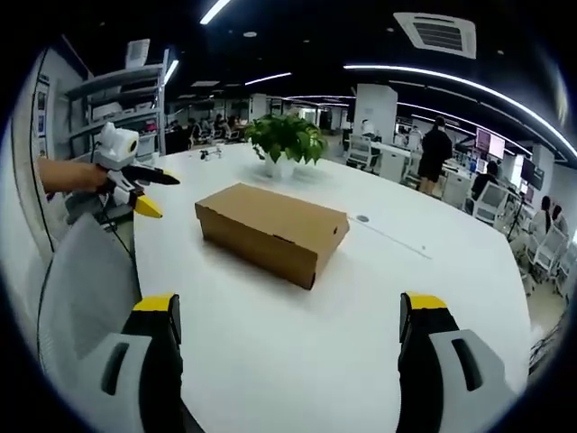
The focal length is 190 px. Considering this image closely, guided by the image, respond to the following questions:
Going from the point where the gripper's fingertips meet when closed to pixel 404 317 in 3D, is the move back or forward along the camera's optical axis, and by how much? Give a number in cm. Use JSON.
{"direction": "back", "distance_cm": 4.8}

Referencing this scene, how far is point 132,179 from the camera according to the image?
0.283 metres

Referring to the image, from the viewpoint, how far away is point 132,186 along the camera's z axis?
23.7 centimetres

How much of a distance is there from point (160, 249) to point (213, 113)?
6.818 metres

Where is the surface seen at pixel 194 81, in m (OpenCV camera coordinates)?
(-3.095, -4.298, 4.527)

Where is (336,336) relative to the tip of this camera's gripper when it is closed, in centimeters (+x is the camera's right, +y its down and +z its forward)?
(5.9, 12.8, 10.5)

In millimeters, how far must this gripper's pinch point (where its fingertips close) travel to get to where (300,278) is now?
195

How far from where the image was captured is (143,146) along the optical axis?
1692 millimetres

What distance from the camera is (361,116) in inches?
195.39

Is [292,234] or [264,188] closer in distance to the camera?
[292,234]

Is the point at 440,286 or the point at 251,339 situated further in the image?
the point at 440,286

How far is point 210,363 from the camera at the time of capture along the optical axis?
17.8 centimetres

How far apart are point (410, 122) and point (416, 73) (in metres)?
2.261

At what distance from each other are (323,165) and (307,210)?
2.684 feet

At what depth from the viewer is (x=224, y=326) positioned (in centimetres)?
23.9

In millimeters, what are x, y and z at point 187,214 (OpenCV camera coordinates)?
(-311, 3, 527)

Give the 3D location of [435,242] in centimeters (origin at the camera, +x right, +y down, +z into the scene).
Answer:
(44.7, 8.9, 45.2)

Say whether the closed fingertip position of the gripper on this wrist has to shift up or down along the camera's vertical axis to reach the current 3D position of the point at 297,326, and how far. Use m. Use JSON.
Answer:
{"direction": "down", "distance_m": 0.115}

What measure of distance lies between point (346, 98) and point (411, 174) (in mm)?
3959

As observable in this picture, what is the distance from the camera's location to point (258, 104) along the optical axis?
5685 mm

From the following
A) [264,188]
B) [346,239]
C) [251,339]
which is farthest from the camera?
[264,188]

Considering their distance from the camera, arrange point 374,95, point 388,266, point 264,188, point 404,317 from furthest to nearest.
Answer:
point 374,95 > point 264,188 > point 388,266 > point 404,317

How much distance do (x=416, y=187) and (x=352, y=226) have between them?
2.851 metres

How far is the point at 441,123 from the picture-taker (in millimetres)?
1801

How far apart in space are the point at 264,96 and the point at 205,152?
18.245 feet

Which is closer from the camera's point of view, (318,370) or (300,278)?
(318,370)

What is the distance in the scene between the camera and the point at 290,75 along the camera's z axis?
15.277 ft
